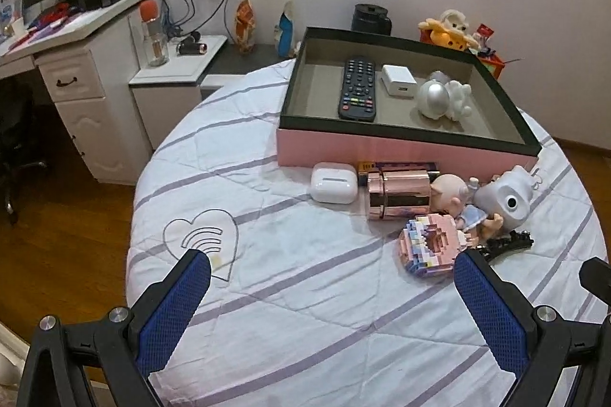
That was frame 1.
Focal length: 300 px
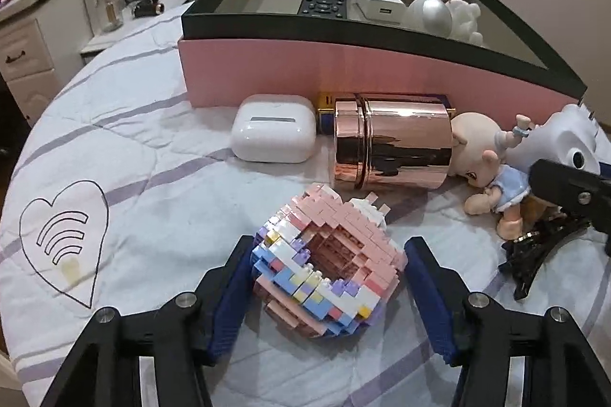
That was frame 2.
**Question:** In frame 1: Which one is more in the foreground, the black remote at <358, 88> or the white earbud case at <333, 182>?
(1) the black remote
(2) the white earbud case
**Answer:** 2

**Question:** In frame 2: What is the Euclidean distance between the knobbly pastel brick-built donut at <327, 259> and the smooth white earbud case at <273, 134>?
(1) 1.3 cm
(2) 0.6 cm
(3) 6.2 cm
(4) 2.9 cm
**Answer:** 3

